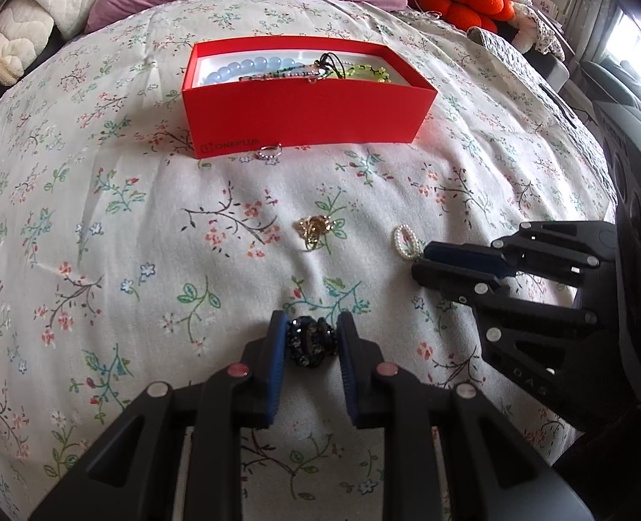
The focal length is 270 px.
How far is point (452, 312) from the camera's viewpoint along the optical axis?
13.9 centimetres

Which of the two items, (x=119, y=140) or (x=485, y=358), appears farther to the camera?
(x=119, y=140)

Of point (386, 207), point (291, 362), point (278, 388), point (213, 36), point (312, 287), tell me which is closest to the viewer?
point (278, 388)

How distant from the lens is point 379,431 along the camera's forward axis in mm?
102

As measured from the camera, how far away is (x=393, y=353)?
0.408ft

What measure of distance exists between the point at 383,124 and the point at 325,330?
15.6 cm

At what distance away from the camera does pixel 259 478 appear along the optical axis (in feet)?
0.28

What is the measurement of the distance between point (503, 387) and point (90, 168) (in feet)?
1.04

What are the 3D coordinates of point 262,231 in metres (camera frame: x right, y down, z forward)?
(-0.032, -0.016, 0.144)

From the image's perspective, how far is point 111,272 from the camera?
111 mm

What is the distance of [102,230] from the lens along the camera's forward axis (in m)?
0.12

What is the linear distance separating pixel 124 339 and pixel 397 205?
0.18m

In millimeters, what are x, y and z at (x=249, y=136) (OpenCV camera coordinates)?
(-47, -83, 159)

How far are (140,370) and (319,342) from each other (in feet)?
0.29

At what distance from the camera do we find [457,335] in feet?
0.44

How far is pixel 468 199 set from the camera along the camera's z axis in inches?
7.03

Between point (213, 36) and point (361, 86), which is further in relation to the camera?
point (213, 36)

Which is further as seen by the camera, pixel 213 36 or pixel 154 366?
pixel 213 36

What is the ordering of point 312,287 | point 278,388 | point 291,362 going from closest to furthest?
point 278,388 < point 291,362 < point 312,287

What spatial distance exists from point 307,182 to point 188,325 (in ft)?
0.36

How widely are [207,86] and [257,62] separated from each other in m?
0.07

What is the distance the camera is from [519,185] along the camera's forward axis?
0.697 feet

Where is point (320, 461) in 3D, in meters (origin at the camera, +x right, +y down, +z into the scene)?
(0.001, 0.089, 0.093)
